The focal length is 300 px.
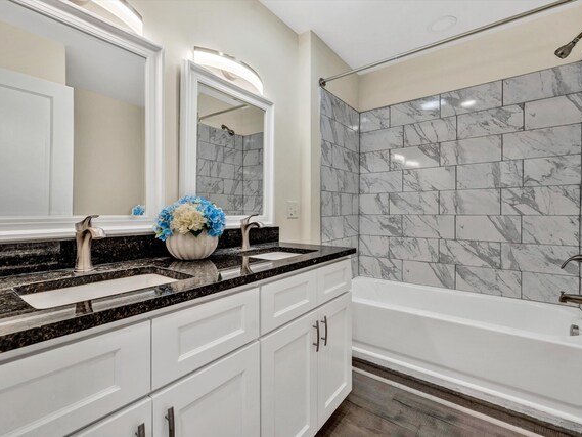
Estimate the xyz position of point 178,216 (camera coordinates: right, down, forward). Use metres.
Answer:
(-0.48, -0.01, 1.24)

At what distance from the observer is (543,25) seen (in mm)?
2248

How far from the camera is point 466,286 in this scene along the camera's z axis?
255 cm

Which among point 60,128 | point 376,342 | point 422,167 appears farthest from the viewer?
point 422,167

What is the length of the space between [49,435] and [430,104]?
10.0ft

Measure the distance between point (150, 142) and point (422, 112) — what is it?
2.36 m

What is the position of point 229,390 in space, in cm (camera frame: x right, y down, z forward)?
(-20, 54, 93)

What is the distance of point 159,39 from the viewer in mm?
1350

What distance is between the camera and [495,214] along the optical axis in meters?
2.44

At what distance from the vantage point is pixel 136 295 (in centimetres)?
73

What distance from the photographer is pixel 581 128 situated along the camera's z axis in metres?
2.16

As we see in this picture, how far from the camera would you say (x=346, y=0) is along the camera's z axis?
1.96 meters

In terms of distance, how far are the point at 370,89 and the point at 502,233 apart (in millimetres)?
1744

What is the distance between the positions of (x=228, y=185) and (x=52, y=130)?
86 cm

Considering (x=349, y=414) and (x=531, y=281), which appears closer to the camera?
(x=349, y=414)

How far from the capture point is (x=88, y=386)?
60cm

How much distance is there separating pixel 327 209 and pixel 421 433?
1.56 m

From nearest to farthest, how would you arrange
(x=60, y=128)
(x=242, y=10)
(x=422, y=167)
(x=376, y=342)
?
1. (x=60, y=128)
2. (x=242, y=10)
3. (x=376, y=342)
4. (x=422, y=167)

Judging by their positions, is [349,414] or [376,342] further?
[376,342]

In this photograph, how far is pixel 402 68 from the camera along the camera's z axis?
9.25 ft

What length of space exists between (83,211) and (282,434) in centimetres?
116

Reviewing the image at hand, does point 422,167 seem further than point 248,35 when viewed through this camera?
Yes

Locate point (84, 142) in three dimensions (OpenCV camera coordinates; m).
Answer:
(-0.79, -0.29, 1.10)
